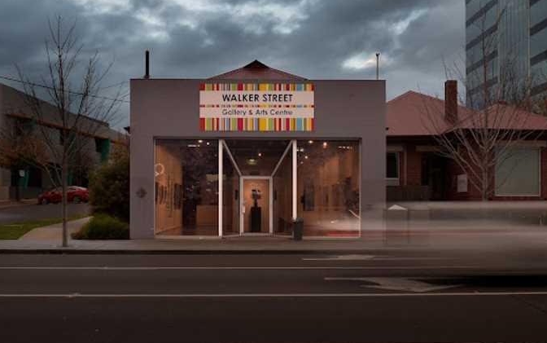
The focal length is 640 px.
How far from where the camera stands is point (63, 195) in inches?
719

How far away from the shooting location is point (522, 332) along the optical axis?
777cm

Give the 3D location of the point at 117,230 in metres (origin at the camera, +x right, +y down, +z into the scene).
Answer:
(-5.14, 1.96, 20.87)

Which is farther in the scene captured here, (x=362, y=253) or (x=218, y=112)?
(x=218, y=112)

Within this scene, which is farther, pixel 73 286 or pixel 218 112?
pixel 218 112

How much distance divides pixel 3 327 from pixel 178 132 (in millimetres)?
13667

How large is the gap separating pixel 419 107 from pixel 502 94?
16.2ft

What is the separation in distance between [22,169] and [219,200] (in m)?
32.0

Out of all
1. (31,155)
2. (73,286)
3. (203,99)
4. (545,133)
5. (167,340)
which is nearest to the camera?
(167,340)

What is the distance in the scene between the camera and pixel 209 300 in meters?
9.81

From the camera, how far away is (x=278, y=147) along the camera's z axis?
2213 cm

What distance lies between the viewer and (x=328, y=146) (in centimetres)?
2190

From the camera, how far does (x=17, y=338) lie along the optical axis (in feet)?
23.5

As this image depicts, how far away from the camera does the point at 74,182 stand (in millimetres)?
61497

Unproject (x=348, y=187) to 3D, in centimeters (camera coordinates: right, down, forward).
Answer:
(258, 56, 2191)

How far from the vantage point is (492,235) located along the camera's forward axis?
462 inches

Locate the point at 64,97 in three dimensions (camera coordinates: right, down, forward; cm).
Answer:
(-659, -234, 1988)

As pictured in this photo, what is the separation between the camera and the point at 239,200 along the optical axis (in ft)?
73.9

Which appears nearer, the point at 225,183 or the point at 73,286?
the point at 73,286

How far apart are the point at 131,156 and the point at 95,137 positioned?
127ft

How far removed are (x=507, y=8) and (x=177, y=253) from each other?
175ft

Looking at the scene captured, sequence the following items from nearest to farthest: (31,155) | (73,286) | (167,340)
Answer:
(167,340)
(73,286)
(31,155)

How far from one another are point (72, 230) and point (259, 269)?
36.7ft
